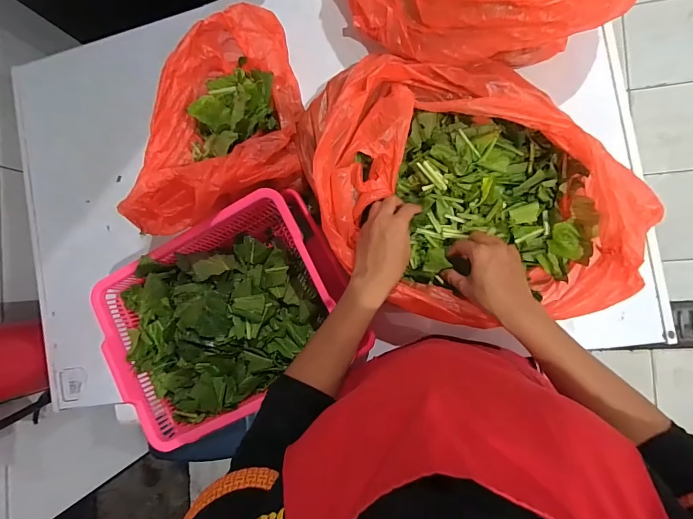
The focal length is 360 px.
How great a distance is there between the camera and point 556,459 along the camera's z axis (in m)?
0.205

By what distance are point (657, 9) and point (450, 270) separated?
5.081 feet

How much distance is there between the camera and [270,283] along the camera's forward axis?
21.96 inches

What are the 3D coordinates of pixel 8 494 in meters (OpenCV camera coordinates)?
(-0.694, 0.483, 0.738)

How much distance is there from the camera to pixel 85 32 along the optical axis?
2.587 ft

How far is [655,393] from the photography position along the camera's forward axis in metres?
1.249

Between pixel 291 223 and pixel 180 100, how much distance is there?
261mm

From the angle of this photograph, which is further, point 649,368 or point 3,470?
point 649,368

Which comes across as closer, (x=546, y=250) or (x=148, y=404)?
(x=546, y=250)

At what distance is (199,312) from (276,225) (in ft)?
0.586

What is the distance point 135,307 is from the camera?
22.89 inches

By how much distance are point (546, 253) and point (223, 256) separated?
1.568 ft

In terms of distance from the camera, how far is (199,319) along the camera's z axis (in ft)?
1.733

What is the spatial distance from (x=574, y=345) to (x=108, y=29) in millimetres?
1063

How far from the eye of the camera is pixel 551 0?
37.4 centimetres

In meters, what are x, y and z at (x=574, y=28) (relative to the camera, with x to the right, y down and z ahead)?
(0.257, -0.260, 0.406)

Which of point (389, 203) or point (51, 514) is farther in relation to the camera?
point (51, 514)

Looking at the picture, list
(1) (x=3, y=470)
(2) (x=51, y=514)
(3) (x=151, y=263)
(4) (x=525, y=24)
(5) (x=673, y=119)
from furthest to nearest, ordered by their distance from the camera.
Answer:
1. (5) (x=673, y=119)
2. (2) (x=51, y=514)
3. (1) (x=3, y=470)
4. (3) (x=151, y=263)
5. (4) (x=525, y=24)

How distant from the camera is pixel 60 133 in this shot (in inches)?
30.27

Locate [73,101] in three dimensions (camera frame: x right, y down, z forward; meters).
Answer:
(-0.603, -0.348, 0.793)

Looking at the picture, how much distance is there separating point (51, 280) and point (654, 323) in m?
1.048

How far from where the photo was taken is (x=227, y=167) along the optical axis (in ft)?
1.557

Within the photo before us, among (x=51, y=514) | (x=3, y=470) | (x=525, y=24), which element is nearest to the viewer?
(x=525, y=24)
